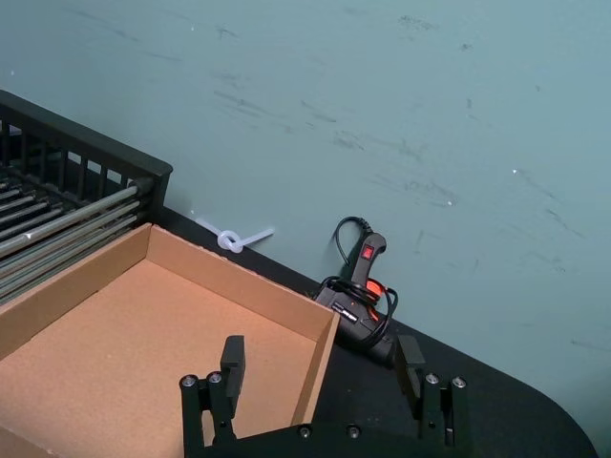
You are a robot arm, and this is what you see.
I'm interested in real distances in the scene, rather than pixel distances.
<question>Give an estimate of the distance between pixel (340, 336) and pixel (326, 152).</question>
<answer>Approximately 18.5 centimeters.</answer>
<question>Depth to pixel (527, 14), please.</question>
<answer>It's 29.7 centimeters away.</answer>
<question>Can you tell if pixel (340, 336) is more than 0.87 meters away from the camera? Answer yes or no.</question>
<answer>no</answer>
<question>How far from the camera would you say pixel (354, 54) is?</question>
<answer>It's about 34.8 centimeters away.</answer>
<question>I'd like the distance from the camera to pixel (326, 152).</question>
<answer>It's roughly 38.8 centimeters from the lens.</answer>
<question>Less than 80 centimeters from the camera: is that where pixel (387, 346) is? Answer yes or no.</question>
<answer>yes</answer>
